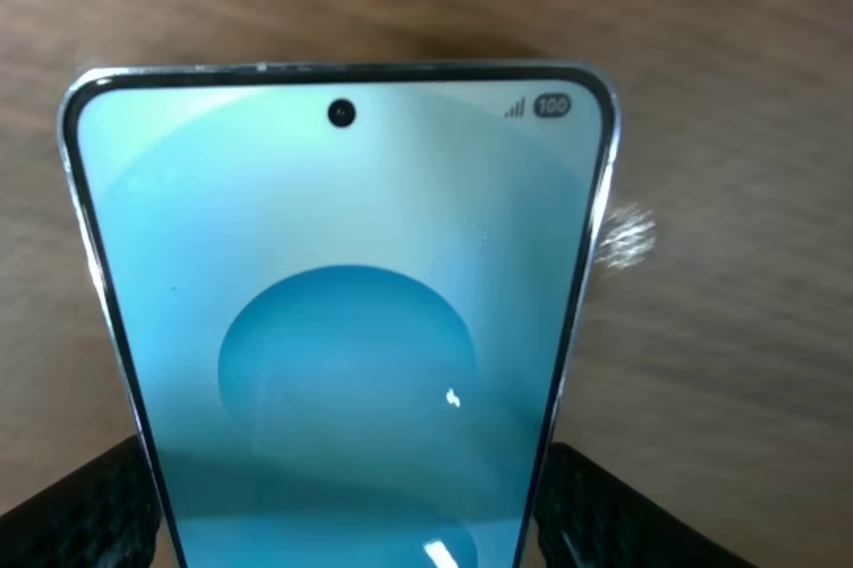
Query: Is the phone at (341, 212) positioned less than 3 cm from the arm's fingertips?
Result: No
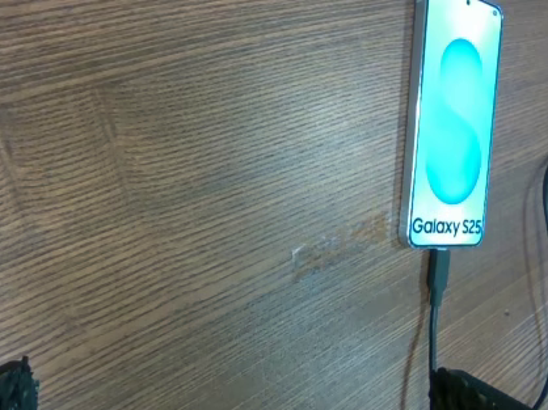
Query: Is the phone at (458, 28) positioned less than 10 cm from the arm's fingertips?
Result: No
